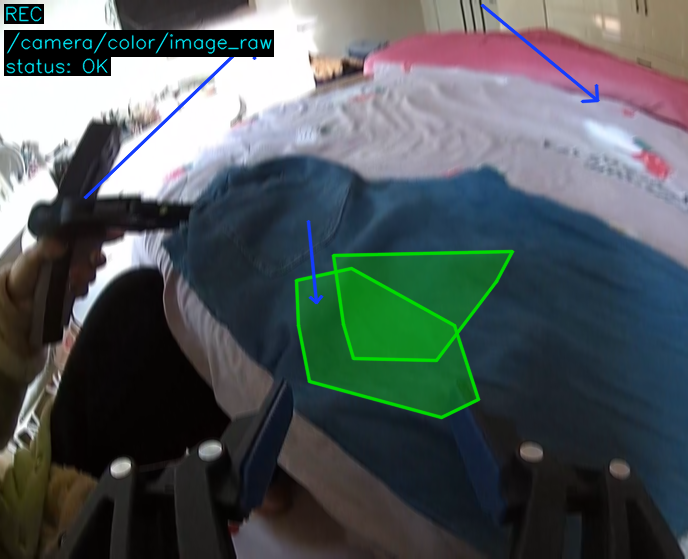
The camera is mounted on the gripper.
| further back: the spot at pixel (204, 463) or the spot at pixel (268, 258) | The spot at pixel (268, 258) |
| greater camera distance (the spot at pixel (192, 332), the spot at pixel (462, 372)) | The spot at pixel (192, 332) |
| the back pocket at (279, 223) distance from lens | 10.2 in |
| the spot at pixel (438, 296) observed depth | 6.5 in |
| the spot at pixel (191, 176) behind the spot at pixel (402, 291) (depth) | 12.8 in |
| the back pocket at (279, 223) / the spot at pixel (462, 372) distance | 7.3 in |
